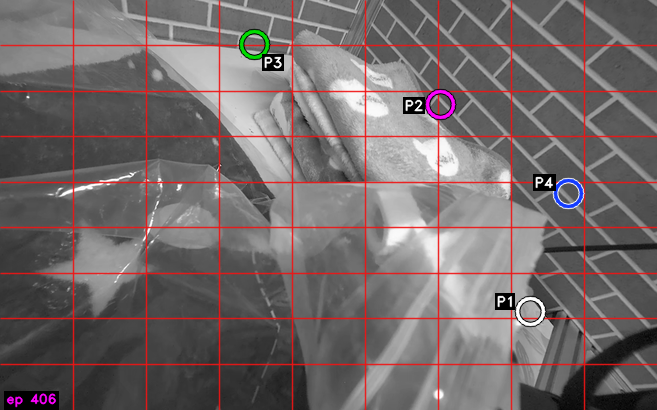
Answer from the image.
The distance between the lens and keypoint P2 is 57.6cm.
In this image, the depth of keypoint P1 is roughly 46.4cm.
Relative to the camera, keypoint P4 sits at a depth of 46.0cm.
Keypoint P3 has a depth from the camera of 52.7cm.
